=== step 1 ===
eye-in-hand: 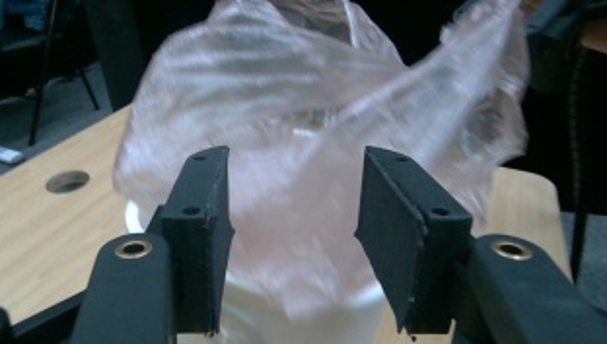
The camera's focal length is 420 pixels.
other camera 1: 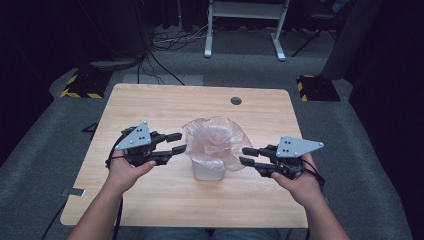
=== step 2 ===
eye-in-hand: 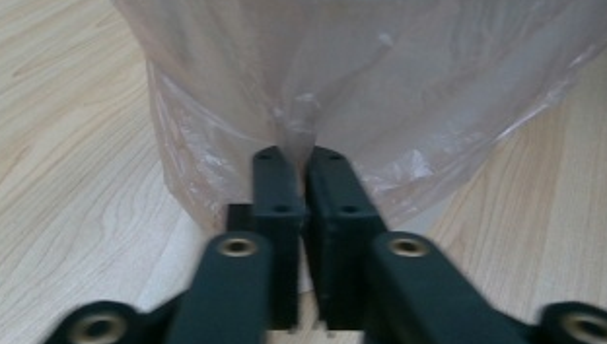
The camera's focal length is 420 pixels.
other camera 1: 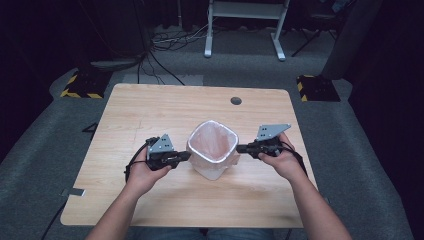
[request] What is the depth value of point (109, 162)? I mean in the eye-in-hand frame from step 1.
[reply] 0.514 m.
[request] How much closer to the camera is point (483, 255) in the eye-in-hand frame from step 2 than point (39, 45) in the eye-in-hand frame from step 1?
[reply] 1.520 m.
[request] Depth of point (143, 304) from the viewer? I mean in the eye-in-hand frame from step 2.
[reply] 0.181 m.
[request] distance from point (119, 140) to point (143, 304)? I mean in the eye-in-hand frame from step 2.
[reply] 0.106 m.
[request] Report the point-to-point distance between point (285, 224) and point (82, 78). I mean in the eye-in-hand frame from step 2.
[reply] 0.252 m.
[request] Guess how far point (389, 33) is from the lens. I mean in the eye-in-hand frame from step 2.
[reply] 0.109 m.
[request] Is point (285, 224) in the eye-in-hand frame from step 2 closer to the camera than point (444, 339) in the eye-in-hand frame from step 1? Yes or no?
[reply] Yes.
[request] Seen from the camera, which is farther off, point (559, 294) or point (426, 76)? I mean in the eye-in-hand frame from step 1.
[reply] Point (426, 76).
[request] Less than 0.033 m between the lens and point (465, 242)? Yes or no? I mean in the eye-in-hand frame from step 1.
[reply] No.
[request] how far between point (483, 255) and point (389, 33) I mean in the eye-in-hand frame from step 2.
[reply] 0.152 m.
